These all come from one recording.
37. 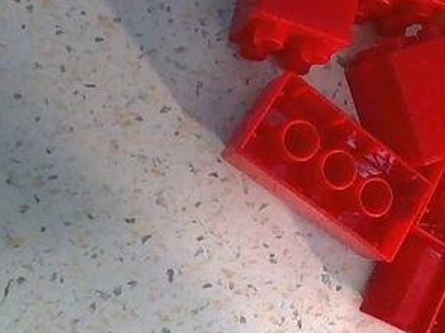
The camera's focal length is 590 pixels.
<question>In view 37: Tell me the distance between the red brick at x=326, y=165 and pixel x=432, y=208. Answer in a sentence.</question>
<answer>The segment joining the red brick at x=326, y=165 and pixel x=432, y=208 has a length of 44 millimetres.</answer>
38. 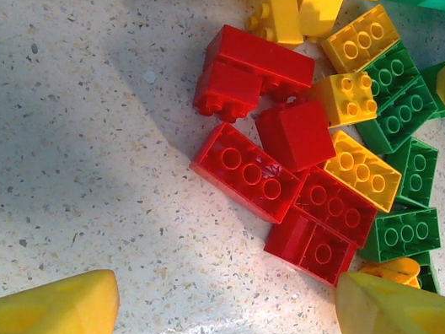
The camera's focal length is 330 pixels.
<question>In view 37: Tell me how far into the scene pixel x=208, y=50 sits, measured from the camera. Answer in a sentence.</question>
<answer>The distance from the camera to pixel x=208, y=50 is 200 millimetres.</answer>
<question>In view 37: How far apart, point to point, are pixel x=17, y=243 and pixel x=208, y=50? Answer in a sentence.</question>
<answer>The distance of pixel x=17, y=243 from pixel x=208, y=50 is about 86 millimetres.</answer>
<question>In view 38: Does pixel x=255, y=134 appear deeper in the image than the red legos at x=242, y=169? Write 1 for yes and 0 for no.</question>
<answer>1</answer>
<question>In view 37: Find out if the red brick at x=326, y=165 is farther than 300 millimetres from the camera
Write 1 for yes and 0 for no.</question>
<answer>0</answer>
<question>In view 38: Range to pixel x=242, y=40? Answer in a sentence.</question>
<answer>Pixel x=242, y=40 lies at roughly 191 millimetres from the camera.</answer>
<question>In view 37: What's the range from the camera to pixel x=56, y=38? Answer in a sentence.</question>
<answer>Pixel x=56, y=38 appears at a camera distance of 187 millimetres.</answer>
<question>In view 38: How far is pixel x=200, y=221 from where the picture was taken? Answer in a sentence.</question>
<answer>The range from the camera to pixel x=200, y=221 is 206 millimetres.</answer>
